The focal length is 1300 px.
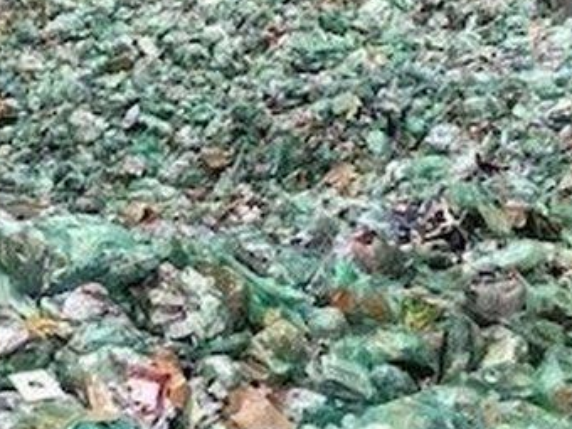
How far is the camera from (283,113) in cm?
1019

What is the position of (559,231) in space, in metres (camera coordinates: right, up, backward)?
(1.48, -0.09, -7.26)

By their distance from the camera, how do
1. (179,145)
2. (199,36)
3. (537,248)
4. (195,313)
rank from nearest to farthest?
(195,313) < (537,248) < (179,145) < (199,36)

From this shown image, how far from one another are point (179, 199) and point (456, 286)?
3677mm

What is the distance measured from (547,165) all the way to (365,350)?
12.6ft

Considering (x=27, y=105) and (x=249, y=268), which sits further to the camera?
(x=27, y=105)

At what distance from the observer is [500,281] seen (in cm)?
612

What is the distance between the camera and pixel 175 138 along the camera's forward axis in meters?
10.6

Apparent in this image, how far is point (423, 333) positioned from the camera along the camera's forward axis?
5.62 metres

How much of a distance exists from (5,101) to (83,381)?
25.5 ft

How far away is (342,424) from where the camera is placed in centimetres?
469

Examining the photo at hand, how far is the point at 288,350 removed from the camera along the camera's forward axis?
5.36 m

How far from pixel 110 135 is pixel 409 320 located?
18.1 ft

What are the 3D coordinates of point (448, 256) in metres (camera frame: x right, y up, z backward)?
(0.83, -0.22, -6.82)

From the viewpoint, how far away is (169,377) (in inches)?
191

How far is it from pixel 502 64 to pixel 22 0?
626 centimetres

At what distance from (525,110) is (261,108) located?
2.02m

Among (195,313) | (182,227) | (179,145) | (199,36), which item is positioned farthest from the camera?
(199,36)

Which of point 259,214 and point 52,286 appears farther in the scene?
point 259,214

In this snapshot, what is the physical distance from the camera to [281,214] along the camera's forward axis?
8490 millimetres

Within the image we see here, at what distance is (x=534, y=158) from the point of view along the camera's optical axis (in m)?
8.86

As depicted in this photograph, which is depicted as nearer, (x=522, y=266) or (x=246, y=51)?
(x=522, y=266)

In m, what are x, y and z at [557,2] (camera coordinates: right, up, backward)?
(3.03, 2.38, -15.04)
